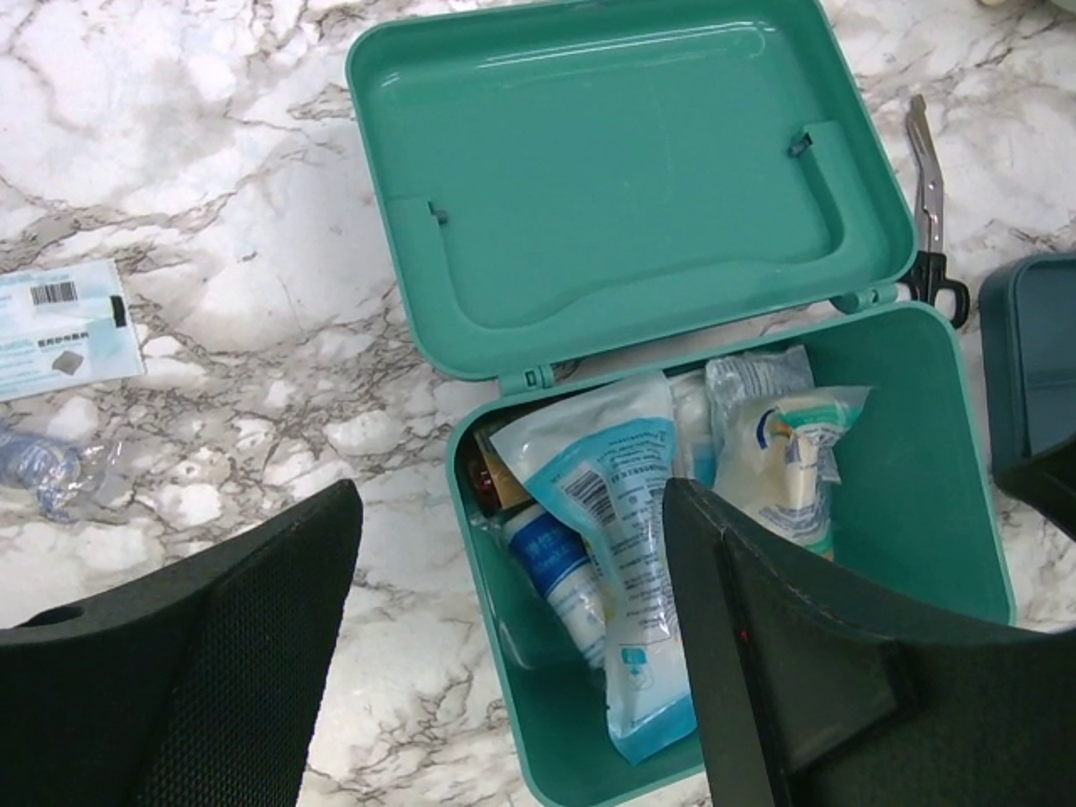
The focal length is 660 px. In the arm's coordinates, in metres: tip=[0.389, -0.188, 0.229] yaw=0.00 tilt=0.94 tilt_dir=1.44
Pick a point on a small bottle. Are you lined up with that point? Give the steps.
Small bottle: pixel (555, 559)
Going straight down, the gripper lands at: (463, 469)
Offset right in the image: about 0.045 m
Offset up in the image: about -0.044 m
Image right, in the arm's axes = (cos(yaw), sin(yaw)) = (cos(0.00), sin(0.00)) = (1.000, 0.000)
Image up, in the arm's axes = (-sin(yaw), cos(yaw)) = (0.000, 1.000)
Move = offset right * image right + offset up * image up = 0.045 * (1.000, 0.000) + (-0.044) * (0.000, 1.000) = (0.045, -0.044) m
Goal = tip + move = (0.389, -0.188) + (0.045, -0.044) = (0.434, -0.232) m
Length of the move = sqrt(0.045^2 + (-0.044)^2) = 0.063 m
Lined up (within 0.02 m)? 0.063 >= 0.02, so no
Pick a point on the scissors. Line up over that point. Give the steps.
Scissors: pixel (925, 278)
Going straight down, the gripper lands at: (463, 469)
Offset right in the image: about 0.286 m
Offset up in the image: about 0.113 m
Image right, in the arm's axes = (cos(yaw), sin(yaw)) = (cos(0.00), sin(0.00)) = (1.000, 0.000)
Image up, in the arm's axes = (-sin(yaw), cos(yaw)) = (0.000, 1.000)
Move = offset right * image right + offset up * image up = 0.286 * (1.000, 0.000) + 0.113 * (0.000, 1.000) = (0.286, 0.113) m
Goal = tip + move = (0.389, -0.188) + (0.286, 0.113) = (0.675, -0.075) m
Length of the move = sqrt(0.286^2 + 0.113^2) = 0.308 m
Lined up before moving (within 0.02 m)? 0.308 >= 0.02, so no
